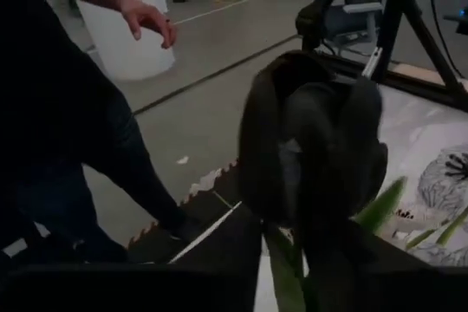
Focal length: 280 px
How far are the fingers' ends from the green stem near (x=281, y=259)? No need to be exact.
approx. 2cm
